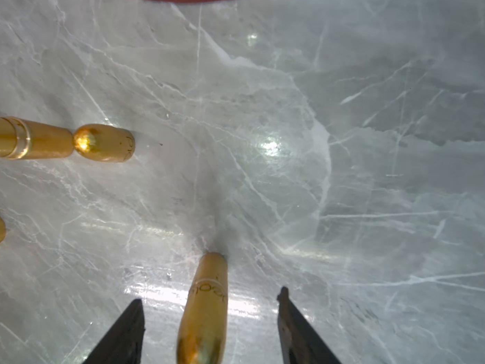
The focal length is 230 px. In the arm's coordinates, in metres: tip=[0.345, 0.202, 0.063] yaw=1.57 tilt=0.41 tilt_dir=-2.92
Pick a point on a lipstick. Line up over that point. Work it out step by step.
Lipstick: pixel (203, 318)
Where the gripper would land: (212, 311)
Gap right in the image ~ -0.003 m
Gap up in the image ~ 0.003 m
Image right, in the arm's axes = (cos(yaw), sin(yaw)) = (cos(1.57), sin(1.57)) = (0.001, 1.000)
Image up, in the arm's axes = (-sin(yaw), cos(yaw)) = (-1.000, 0.001)
Move = gap right * image right + gap up * image up = -0.003 * (0.001, 1.000) + 0.003 * (-1.000, 0.001) = (-0.003, -0.003) m
New position = tip + move = (0.345, 0.202) + (-0.003, -0.003) = (0.342, 0.199) m
Distance to move = sqrt((-0.003)**2 + (-0.003)**2) = 0.004 m
Lined up to begin with (within 0.02 m)? 0.004 < 0.02, so yes
